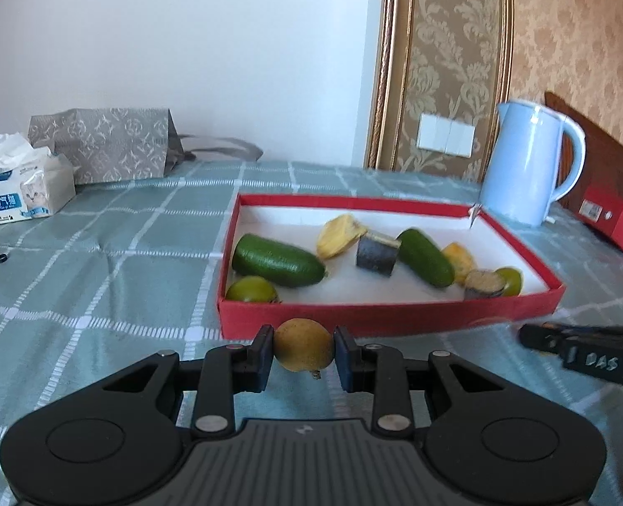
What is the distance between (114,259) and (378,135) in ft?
2.039

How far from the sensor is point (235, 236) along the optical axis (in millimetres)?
303

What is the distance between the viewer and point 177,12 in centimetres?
54.2

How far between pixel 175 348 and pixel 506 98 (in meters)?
0.950

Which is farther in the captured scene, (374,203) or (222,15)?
(222,15)

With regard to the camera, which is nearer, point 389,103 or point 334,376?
point 334,376

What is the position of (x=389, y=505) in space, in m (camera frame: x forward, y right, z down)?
(0.037, 0.013, 0.041)

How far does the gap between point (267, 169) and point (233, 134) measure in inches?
10.12

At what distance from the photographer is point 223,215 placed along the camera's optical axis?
36.3cm

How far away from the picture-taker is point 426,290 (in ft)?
0.864

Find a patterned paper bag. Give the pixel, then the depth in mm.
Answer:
(103, 144), 408 mm

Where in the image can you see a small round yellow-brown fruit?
[304, 345]

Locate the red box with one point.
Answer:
(348,314)

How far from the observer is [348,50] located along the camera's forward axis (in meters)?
0.663

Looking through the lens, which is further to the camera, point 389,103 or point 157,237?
point 389,103

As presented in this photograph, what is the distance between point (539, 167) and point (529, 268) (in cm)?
30.9

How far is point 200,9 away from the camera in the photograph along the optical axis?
0.552 m

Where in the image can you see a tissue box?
(25, 185)

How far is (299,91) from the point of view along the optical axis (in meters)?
0.701

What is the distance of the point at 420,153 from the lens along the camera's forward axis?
730 millimetres

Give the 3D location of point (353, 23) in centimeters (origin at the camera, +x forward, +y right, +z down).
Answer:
(62.7, 11.0, -58.4)
